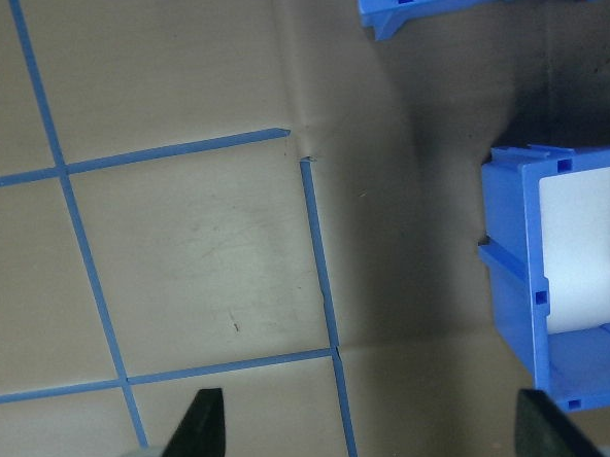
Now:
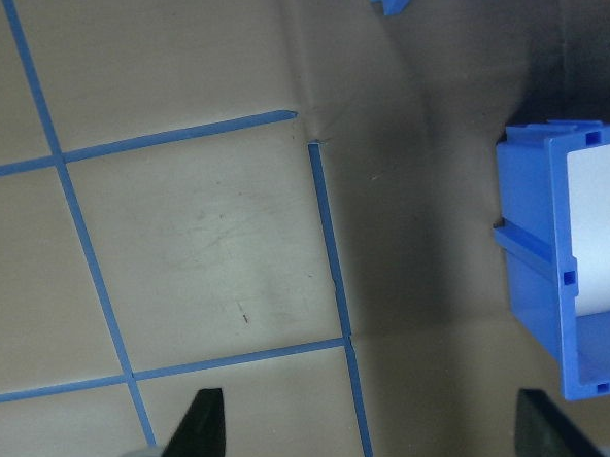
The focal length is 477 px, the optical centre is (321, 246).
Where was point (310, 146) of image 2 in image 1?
[302, 163]
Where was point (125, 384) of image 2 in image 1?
[119, 388]
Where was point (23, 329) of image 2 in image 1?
[23, 332]
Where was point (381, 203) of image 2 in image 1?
[370, 219]
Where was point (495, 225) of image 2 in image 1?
[479, 243]
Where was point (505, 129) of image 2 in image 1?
[490, 150]
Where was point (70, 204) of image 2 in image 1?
[71, 213]
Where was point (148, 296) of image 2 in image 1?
[144, 304]
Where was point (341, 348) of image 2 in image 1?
[329, 358]
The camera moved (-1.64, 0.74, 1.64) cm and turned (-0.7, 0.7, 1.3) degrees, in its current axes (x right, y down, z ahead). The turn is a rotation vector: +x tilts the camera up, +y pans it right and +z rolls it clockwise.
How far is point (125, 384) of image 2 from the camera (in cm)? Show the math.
In image 1: (119, 388)
Lens distortion: small
Corrected for the turn = (119, 388) rotated by (0.7, -0.7, -1.3) degrees = (116, 387)
Disparity in x = 116 - 125 = -9 px, too small to triangulate
Depth by eye ≈ 51.8 cm
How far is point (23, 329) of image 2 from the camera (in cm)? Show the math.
In image 1: (23, 332)
Lens distortion: small
Corrected for the turn = (23, 332) rotated by (0.7, -0.7, -1.3) degrees = (17, 333)
Disparity in x = 17 - 23 = -6 px, too small to triangulate
Depth by eye ≈ 50.0 cm
